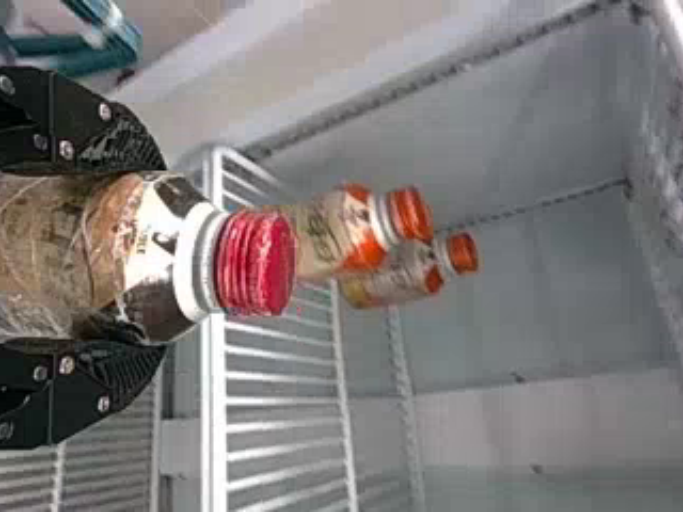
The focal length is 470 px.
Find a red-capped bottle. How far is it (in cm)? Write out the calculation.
Location: (65, 252)
Opposite edges: (109, 178), (109, 321)
Span in pixels = 321 − 178 = 143 px
Actual span ≈ 4.8 cm
Distance from the camera = focal length × actual span ÷ span in pixels = 470 × 4.8 ÷ 143 = 15.8 cm
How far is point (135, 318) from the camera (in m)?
0.15
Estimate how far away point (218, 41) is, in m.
0.31
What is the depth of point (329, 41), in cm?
28.5
